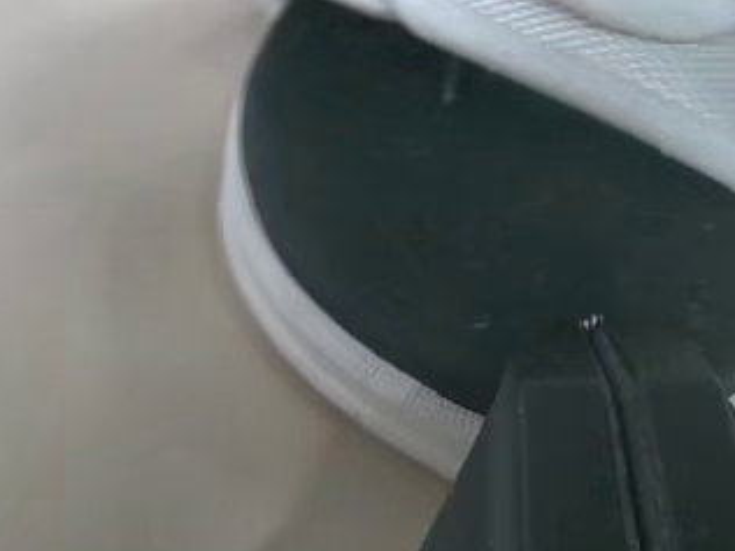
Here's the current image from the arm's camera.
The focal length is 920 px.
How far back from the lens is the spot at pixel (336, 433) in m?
0.118 meters.
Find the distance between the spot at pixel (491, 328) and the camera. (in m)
0.101 meters.
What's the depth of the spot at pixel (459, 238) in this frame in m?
0.108 meters.
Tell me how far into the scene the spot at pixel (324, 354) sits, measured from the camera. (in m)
0.111 meters.
